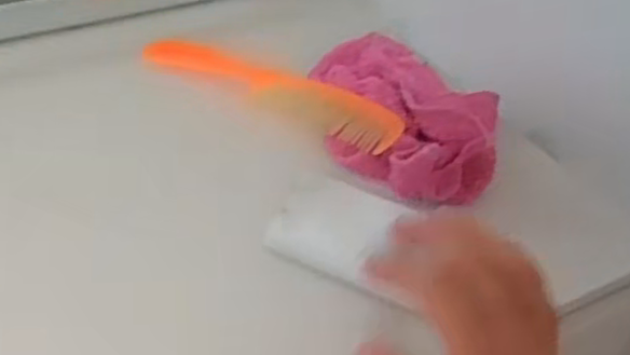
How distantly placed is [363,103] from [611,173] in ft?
0.56

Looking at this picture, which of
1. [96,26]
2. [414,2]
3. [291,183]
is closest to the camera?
[291,183]

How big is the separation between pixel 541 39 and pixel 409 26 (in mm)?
115

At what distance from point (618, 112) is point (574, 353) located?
178 millimetres

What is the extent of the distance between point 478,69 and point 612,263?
0.577 ft

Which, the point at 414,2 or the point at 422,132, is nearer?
the point at 422,132

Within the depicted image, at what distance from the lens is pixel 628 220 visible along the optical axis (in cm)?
55.5

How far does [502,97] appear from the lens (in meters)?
0.63

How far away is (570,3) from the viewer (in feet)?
1.90

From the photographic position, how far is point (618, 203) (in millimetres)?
562

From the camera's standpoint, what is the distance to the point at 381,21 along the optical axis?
685 millimetres

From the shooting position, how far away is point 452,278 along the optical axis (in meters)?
0.35

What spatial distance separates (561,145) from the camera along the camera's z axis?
59.9cm

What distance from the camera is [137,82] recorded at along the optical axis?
0.58 m

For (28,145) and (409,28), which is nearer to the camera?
(28,145)

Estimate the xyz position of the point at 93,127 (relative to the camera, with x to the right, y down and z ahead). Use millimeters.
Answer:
(-155, -35, 543)

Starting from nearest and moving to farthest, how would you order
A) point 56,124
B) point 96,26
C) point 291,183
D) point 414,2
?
point 291,183
point 56,124
point 96,26
point 414,2

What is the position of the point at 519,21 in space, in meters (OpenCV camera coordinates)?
(0.150, -0.117, 0.611)

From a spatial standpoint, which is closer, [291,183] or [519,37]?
[291,183]

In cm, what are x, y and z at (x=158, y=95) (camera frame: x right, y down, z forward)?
(-11.5, -6.0, 56.8)

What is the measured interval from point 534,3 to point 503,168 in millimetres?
127

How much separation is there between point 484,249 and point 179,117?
271 mm

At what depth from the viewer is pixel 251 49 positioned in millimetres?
697
